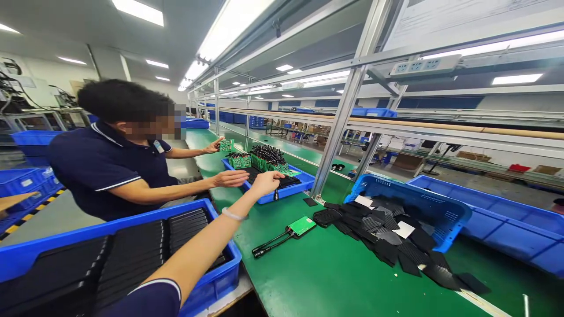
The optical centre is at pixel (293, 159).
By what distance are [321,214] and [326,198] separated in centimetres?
30.3

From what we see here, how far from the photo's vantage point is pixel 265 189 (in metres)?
0.366

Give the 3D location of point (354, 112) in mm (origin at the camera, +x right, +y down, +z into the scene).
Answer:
(307, -312, 702)

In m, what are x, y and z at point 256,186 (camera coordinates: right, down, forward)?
(-0.097, 0.097, 0.369)

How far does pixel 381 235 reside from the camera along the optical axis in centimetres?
49.5

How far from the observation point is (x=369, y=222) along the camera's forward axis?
0.540 meters

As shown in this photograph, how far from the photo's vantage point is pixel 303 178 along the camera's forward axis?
0.844 m

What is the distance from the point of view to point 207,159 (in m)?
2.569

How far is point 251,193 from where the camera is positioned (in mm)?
352

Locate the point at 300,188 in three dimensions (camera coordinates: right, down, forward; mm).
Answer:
(36, 201, 721)

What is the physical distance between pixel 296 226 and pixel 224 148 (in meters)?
0.705

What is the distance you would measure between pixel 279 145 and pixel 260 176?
19.863 ft

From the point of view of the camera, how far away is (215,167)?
257.8cm

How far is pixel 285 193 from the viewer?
0.667m

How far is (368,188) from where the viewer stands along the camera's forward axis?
27.91 inches
